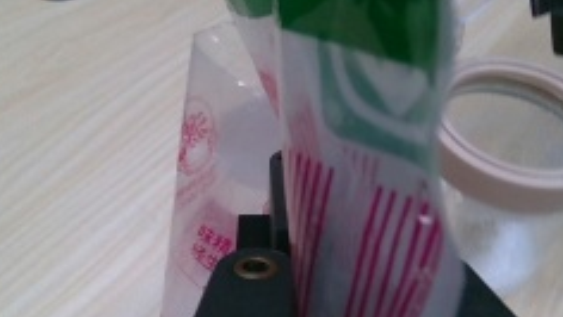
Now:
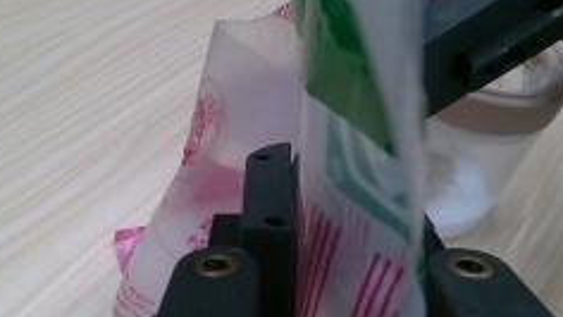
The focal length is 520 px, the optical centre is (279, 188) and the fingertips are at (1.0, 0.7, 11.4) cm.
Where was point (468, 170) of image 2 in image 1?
[512, 232]
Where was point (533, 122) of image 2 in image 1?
out of view
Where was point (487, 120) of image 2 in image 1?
[524, 200]
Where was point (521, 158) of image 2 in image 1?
[562, 225]
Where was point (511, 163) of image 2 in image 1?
[553, 233]
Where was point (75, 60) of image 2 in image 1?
[109, 128]
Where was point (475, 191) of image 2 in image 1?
[519, 251]
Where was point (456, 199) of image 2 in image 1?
[500, 256]
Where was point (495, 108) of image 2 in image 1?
[531, 190]
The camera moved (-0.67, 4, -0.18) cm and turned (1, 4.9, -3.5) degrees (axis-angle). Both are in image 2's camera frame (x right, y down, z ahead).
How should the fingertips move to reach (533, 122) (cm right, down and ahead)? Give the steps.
Same point in image 1: out of view, so can't triangulate
Estimated depth ≈ 20.6 cm
Right of the camera = (x - centre x) * depth / focal length = (533 - 279) * 20.6 / 520 = 10.1 cm
Down from the camera = (y - centre y) * depth / focal length = (122 - 188) * 20.6 / 520 = -2.6 cm
Offset = (right, down, depth) - fingertips = (10.1, -2.6, 20.6) - (1.0, 0.7, 11.4) = (9.1, -3.3, 9.2) cm
Is that point where the fingertips would close? no
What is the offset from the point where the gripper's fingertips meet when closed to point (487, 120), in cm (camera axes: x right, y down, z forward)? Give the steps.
Same point in image 1: (524, 200)
Lens distortion: small
Corrected for the turn = (524, 200) rotated by (-1, -4.9, 3.5) degrees = (470, 222)
Disparity in y = 222 - 120 = 102 px
Pixels from centre = 222 - 188 = 34 px
Depth = (focal length * move down - pixels from centre * move ahead) / disparity = (520 * 4 - 34 * (-0.18)) / 102 = (2080 - (-6.12)) / 102 = 2086.12 / 102 = 20.5 cm
Right of the camera = (x - centre x) * depth / focal length = (487 - 279) * 20.5 / 520 = 8.2 cm
Down from the camera = (y - centre y) * depth / focal length = (120 - 188) * 20.5 / 520 = -2.7 cm
Offset = (right, down, depth) - fingertips = (8.2, -2.7, 20.5) - (1.0, 0.7, 11.4) = (7.2, -3.4, 9.1) cm
Is that point where the fingertips would close? no
